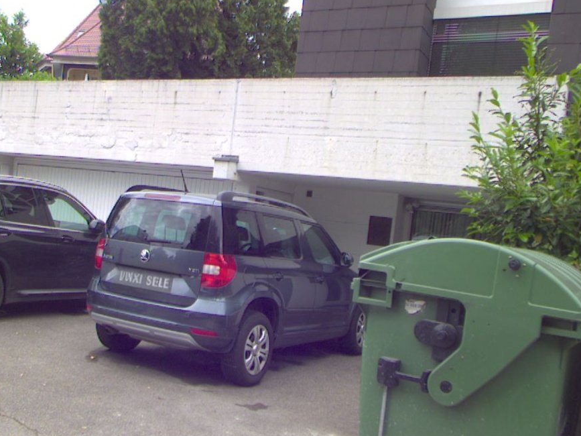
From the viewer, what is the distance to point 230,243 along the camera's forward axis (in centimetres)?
557

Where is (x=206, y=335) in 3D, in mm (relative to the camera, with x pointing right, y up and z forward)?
(-728, -968, 5602)

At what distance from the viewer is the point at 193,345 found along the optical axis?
5.54m

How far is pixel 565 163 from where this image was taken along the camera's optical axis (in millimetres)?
5168

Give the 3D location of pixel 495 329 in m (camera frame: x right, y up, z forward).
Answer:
(0.89, -0.48, 3.04)

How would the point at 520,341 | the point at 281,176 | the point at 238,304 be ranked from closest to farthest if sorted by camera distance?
the point at 520,341 → the point at 238,304 → the point at 281,176

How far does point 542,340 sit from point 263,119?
724 cm

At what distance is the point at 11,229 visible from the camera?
724cm

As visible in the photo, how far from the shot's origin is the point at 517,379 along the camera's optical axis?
3094 mm

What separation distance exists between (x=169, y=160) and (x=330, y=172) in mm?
2703

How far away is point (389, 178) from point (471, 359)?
238 inches

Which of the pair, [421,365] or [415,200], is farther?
[415,200]

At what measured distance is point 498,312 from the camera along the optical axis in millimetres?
3054

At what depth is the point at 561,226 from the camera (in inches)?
178

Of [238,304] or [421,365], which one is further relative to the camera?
[238,304]

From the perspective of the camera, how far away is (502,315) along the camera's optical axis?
3.04 m

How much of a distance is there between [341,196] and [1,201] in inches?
239

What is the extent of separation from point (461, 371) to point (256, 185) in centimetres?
768

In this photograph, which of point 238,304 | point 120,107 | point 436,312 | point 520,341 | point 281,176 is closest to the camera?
point 520,341

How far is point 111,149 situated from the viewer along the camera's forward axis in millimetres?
10916

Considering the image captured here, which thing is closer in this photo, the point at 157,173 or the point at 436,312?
the point at 436,312

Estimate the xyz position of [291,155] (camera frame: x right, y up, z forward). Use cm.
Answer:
(-2, 86, 960)

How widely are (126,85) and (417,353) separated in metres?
8.75
